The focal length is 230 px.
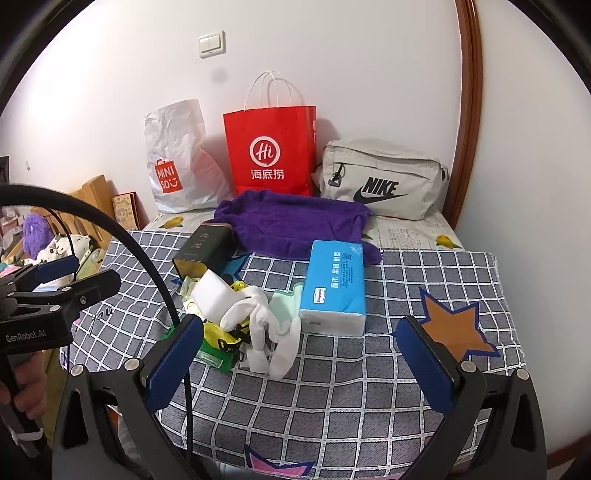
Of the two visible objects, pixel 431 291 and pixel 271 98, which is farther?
pixel 271 98

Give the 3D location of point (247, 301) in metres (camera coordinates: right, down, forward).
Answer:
(-0.068, 0.064, 0.281)

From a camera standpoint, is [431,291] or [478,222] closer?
[431,291]

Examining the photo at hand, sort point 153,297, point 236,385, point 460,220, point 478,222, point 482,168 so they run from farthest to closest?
point 460,220 → point 478,222 → point 482,168 → point 153,297 → point 236,385

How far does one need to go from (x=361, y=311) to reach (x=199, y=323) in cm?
22.4

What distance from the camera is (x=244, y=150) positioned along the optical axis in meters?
0.563

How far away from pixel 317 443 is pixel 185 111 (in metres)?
0.702

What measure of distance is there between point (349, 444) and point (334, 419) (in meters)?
0.038

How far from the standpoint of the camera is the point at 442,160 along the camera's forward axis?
613 mm

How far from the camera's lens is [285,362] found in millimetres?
260

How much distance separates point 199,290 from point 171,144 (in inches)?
16.91

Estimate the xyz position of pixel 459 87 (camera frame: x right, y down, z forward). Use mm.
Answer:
(504, -519, 442)

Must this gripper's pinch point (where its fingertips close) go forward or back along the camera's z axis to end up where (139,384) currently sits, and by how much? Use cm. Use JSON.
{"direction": "back", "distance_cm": 7.5}

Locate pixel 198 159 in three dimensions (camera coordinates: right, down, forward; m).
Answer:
(-0.274, -0.249, 0.537)

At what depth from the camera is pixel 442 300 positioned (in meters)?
0.347

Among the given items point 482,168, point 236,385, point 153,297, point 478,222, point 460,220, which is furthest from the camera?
point 460,220

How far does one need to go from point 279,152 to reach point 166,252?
0.373 m

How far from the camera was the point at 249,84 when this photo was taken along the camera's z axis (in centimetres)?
53.8

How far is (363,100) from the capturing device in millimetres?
543

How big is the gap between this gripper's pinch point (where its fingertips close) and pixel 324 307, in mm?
164

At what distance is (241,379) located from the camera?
260 millimetres

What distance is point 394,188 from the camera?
1.752ft

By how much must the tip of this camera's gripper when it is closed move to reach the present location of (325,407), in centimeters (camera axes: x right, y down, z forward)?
(2.8, 14.6, 9.2)

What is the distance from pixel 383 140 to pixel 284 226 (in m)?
0.387

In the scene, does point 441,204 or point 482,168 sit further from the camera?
point 441,204

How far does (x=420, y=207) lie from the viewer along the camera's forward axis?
0.547 metres

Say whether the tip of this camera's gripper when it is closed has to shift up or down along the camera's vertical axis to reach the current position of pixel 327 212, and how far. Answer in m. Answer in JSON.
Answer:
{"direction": "up", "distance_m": 0.136}
